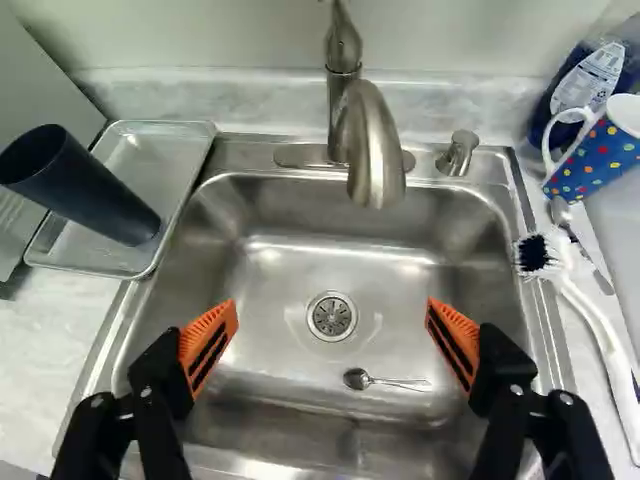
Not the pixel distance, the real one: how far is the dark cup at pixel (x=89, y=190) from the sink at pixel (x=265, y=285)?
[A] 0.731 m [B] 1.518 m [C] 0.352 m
C
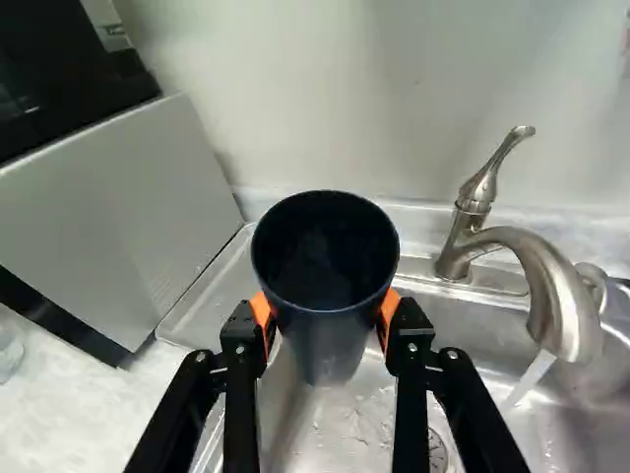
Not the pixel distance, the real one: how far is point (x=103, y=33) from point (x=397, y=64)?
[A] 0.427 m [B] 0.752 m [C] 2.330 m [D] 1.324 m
A
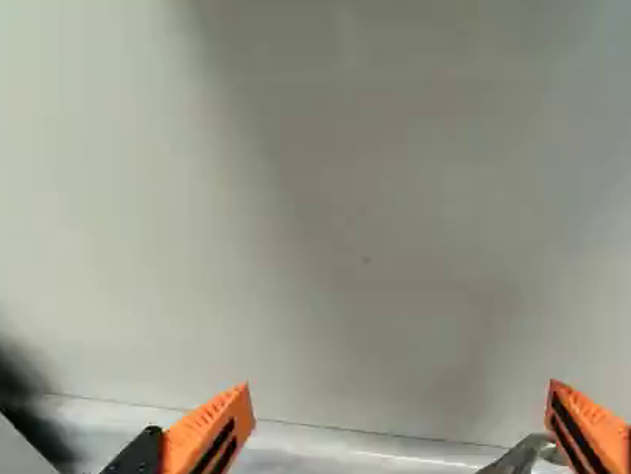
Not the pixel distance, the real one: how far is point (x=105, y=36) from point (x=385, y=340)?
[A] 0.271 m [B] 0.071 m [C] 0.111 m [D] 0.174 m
A
